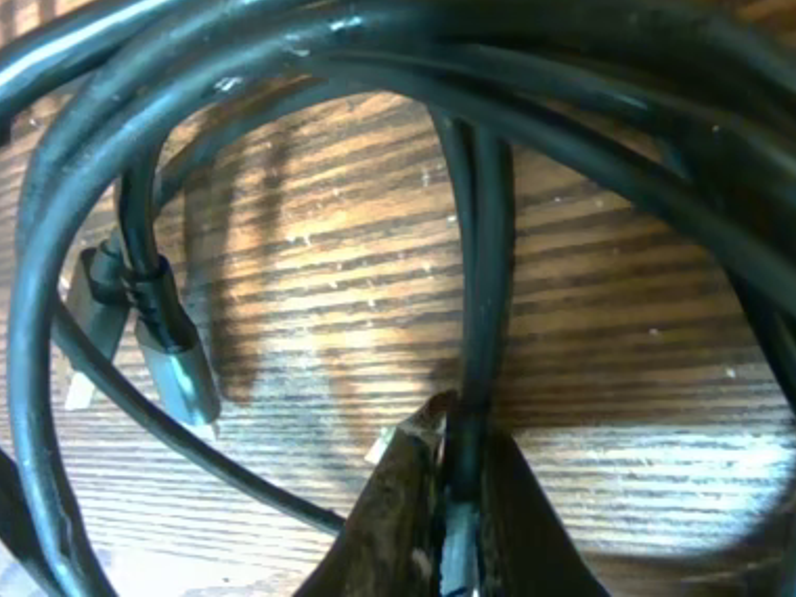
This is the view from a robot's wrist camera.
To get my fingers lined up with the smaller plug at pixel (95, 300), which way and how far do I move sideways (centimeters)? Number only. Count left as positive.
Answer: 6.8
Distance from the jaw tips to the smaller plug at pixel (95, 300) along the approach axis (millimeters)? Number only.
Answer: 31
